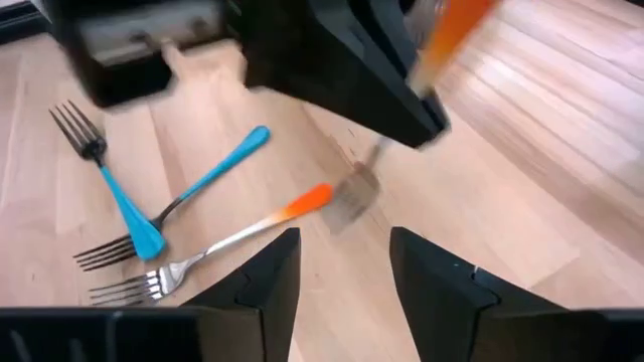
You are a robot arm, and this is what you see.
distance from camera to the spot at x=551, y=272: 19.9 centimetres
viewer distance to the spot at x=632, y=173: 23.5 centimetres
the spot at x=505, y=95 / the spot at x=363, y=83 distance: 23.6 centimetres
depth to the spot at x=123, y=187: 27.4 centimetres
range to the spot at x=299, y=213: 24.0 centimetres
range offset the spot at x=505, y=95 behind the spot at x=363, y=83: 17.4 centimetres
